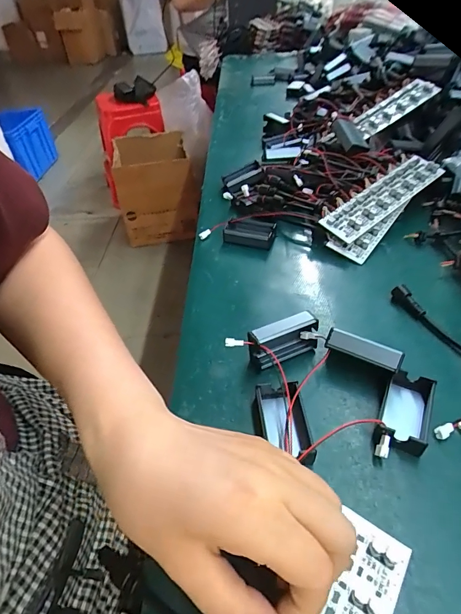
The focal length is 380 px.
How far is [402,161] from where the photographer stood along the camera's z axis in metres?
0.451

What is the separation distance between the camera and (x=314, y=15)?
1.101 metres

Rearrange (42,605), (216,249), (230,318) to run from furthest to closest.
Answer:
(216,249), (230,318), (42,605)

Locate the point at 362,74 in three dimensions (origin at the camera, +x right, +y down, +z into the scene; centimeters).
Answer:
(21.7, -38.4, 62.1)

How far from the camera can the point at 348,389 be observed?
0.911 feet

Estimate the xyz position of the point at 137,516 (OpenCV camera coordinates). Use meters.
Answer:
(-0.042, 0.096, 0.172)

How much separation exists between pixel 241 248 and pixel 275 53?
1008 millimetres

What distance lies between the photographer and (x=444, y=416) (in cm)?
25.0

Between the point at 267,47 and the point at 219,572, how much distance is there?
1.335 meters

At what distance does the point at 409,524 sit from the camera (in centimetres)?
20.7

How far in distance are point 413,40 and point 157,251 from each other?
1.178 m

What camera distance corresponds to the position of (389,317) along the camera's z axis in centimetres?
32.3

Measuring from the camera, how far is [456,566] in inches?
7.58

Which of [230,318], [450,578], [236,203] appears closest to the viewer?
[450,578]

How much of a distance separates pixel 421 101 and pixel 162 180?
1.025 meters

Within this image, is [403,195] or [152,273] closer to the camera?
[403,195]

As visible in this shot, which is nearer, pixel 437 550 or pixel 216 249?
pixel 437 550

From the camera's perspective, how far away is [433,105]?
1.648 ft

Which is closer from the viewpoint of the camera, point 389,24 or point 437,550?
point 437,550

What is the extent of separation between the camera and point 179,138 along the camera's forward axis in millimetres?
1571

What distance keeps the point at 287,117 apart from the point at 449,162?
28.6 centimetres

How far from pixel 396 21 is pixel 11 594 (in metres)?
1.463

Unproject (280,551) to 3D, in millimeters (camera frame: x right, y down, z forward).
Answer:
(20, 97, 150)
